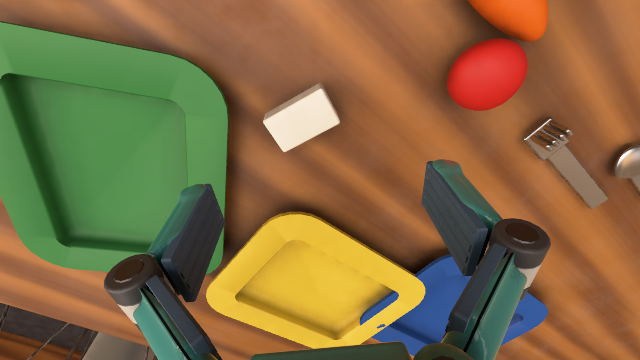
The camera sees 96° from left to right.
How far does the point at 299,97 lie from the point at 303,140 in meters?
0.032

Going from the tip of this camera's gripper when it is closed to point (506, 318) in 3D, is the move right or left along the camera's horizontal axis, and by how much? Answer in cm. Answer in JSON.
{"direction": "right", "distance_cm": 4.9}

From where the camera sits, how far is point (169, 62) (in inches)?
7.20

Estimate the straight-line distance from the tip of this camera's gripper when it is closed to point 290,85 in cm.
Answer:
11.2

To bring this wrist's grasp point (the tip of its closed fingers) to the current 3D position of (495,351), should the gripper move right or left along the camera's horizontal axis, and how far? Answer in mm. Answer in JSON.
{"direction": "right", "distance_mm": 43}

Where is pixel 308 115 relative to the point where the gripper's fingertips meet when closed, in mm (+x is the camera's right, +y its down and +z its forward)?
(-9, -53, 73)

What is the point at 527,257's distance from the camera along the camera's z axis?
0.083 meters

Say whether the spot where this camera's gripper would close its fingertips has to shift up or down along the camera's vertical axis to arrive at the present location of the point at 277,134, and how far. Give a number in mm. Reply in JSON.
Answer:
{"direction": "up", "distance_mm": 40}

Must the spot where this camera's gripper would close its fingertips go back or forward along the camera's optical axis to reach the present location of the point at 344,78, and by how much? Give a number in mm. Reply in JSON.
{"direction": "forward", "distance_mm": 78}

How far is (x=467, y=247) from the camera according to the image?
3.87 inches

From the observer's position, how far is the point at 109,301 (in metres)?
0.329

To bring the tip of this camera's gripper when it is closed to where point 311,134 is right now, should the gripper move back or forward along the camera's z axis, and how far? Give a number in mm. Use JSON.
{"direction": "forward", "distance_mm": 81}

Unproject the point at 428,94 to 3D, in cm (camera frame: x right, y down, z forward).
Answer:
(8.5, -6.7, 22.5)

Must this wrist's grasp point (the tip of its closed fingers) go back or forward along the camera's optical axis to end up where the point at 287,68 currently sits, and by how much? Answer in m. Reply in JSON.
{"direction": "forward", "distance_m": 0.072}

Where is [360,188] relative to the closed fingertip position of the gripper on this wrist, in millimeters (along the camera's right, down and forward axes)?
(37, 2, 132)

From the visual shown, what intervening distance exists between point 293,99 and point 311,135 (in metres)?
0.029

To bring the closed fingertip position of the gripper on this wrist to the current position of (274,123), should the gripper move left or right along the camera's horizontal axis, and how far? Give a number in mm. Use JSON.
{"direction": "left", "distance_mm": 33}

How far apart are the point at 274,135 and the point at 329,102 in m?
0.047

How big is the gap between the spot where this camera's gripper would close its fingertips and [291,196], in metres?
0.135

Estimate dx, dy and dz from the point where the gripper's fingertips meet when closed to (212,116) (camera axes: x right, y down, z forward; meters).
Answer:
(-0.076, -0.051, 0.067)
